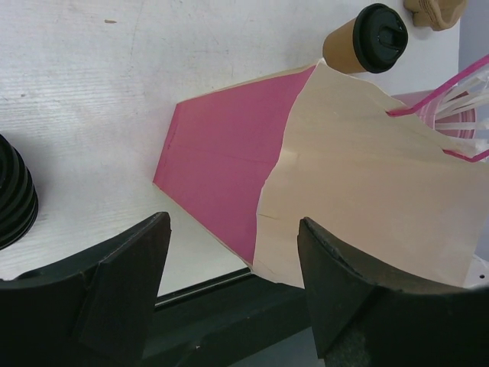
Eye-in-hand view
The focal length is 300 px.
> Would the lid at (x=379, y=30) survive a crop that discards the left half of the image?
yes
> If the camera had to dodge the lid, which way should it dodge, left or right?
left
